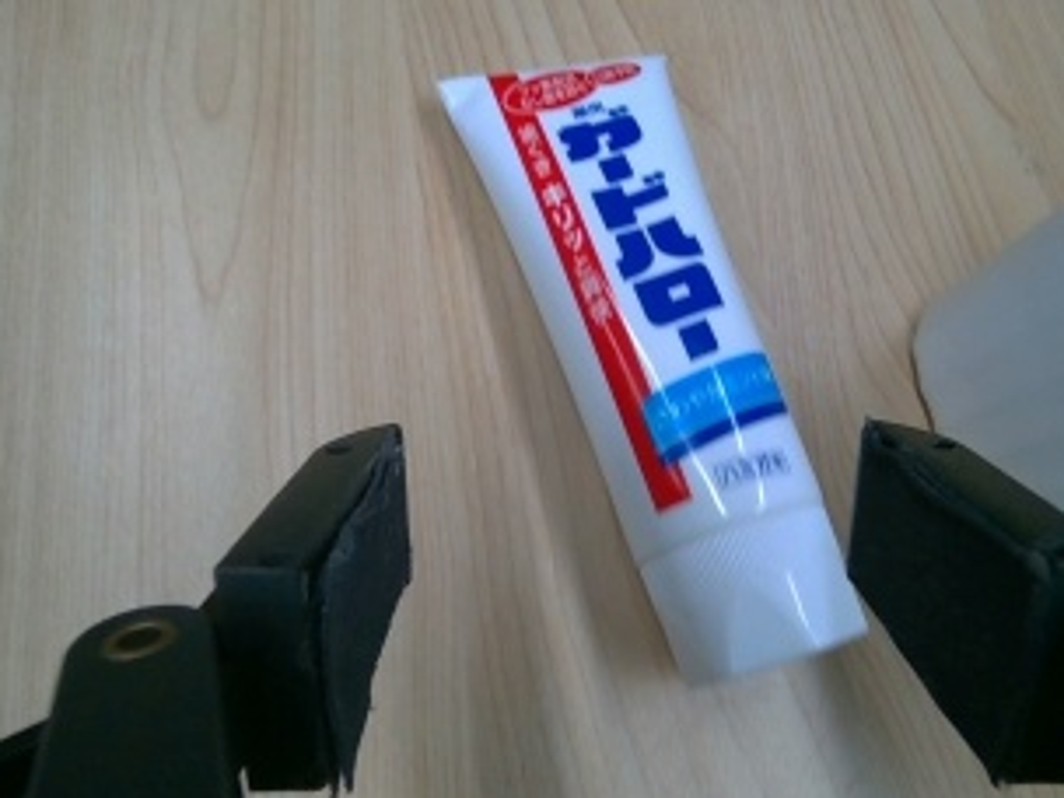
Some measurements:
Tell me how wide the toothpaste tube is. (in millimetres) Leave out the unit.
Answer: 40
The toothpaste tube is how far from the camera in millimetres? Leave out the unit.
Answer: 154
